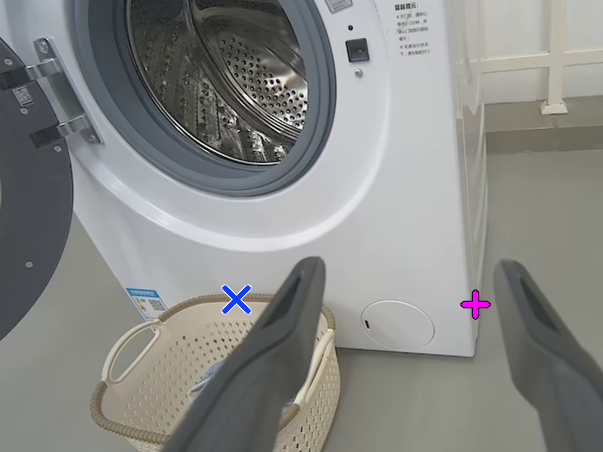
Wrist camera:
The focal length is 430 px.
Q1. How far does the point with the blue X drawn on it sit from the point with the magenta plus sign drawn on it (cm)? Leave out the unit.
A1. 34.6

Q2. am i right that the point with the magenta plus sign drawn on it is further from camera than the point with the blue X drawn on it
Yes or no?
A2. No

